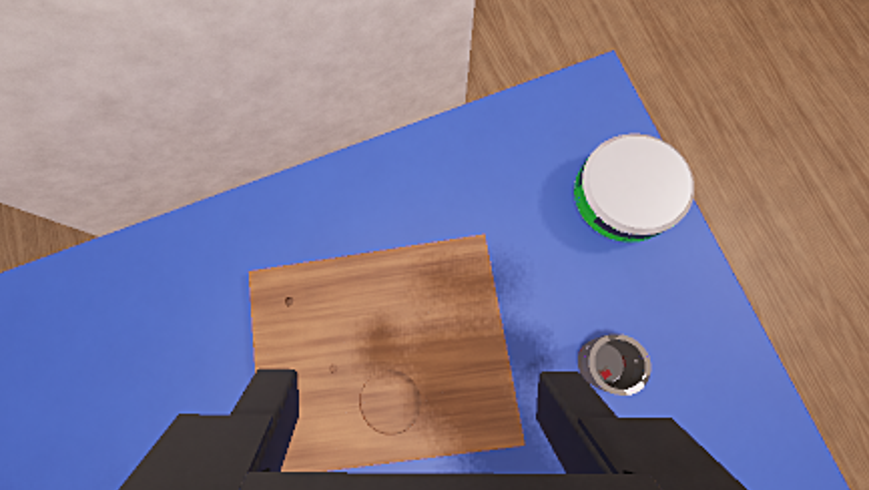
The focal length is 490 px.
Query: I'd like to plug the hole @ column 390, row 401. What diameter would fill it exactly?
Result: about 4.9cm
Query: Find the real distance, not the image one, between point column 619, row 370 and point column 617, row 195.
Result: about 13.7cm
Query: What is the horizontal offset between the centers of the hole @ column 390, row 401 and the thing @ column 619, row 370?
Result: about 17.2cm
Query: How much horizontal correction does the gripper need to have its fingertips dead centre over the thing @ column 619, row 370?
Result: about 13.5cm
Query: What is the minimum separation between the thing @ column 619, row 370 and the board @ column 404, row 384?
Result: about 5.3cm
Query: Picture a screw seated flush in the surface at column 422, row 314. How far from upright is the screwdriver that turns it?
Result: about 0°
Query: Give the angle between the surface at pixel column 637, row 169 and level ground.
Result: about 0°
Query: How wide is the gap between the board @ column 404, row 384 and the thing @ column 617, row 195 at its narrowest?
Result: about 8.2cm
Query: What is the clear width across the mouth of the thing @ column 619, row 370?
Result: about 3.5cm
